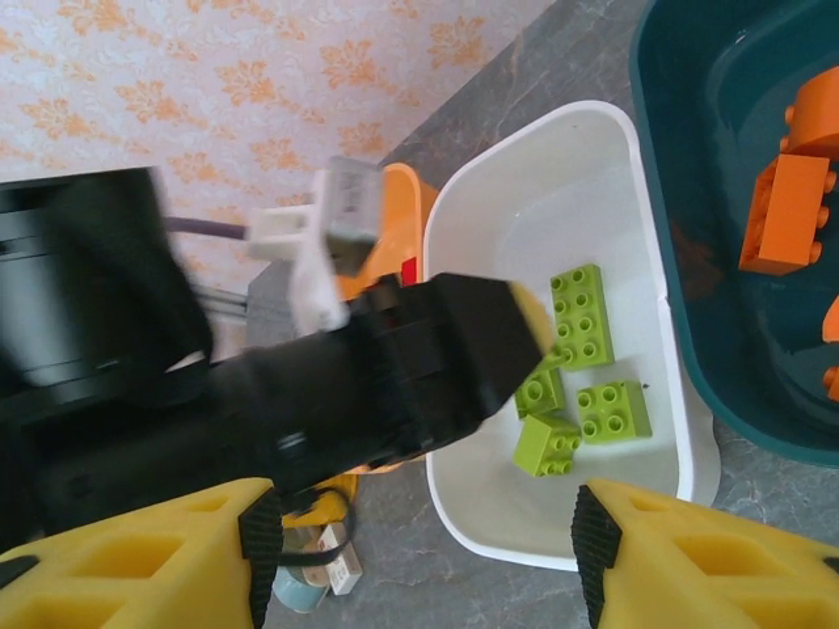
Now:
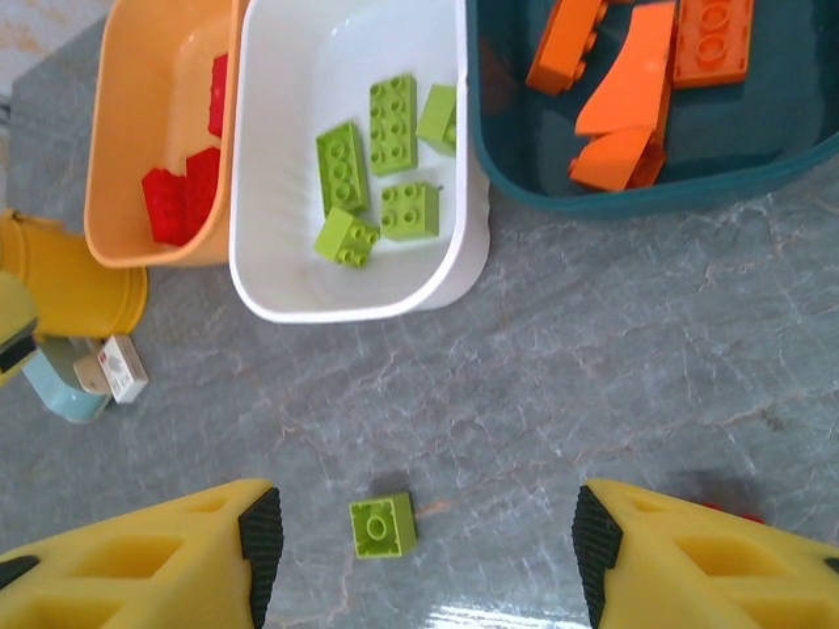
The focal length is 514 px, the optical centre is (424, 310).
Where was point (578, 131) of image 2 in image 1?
[827, 338]
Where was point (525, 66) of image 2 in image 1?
[733, 251]
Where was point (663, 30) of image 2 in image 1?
out of view
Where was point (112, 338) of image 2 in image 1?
[329, 526]
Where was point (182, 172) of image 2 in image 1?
hidden
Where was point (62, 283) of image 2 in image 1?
hidden
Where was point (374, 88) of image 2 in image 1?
[555, 282]
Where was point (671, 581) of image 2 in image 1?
on the gripper
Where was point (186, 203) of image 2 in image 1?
hidden
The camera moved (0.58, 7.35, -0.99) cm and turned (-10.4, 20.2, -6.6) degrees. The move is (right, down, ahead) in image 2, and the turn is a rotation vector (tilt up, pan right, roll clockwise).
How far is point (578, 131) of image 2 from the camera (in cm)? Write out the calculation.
Same point in image 1: (827, 338)
Lens distortion: small
Without the rotation = (827, 338) rotated by (10.4, -20.2, 6.6) degrees = (590, 276)
Parallax in y = 276 - 131 = 145 px
Pixels from centre = 276 - 310 = -34 px
Depth = (focal length * move down - pixels from centre * move ahead) / parallax = (514 * 7.35 - (-34) * (-0.99)) / 145 = (3777.9 - 33.66) / 145 = 3744.24 / 145 = 25.8 cm
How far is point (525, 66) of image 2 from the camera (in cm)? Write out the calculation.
Same point in image 1: (733, 251)
Lens distortion: small
Without the rotation = (733, 251) rotated by (10.4, -20.2, 6.6) degrees = (537, 190)
Parallax in y = 190 - 66 = 124 px
Pixels from centre = 190 - 310 = -120 px
Depth = (focal length * move down - pixels from centre * move ahead) / parallax = (514 * 7.35 - (-120) * (-0.99)) / 124 = (3777.9 - 118.8) / 124 = 3659.1 / 124 = 29.5 cm
